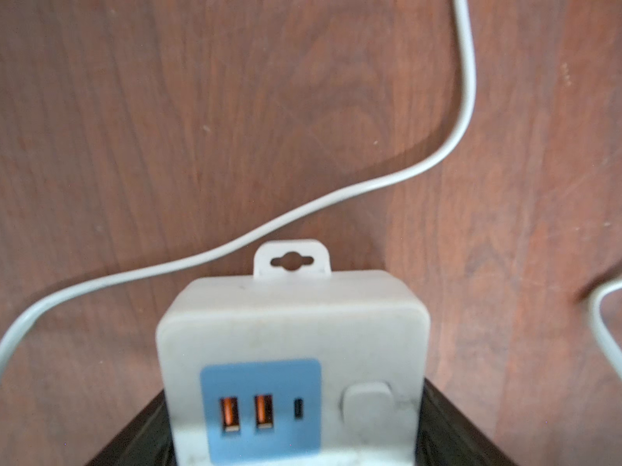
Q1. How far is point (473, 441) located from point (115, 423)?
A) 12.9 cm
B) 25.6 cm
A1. A

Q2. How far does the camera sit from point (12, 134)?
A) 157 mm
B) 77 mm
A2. B

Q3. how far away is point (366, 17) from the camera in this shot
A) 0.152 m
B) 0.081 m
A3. B

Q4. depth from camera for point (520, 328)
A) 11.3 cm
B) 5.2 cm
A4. A

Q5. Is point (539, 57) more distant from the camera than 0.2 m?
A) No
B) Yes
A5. A

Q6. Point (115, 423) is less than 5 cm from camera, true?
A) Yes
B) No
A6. B

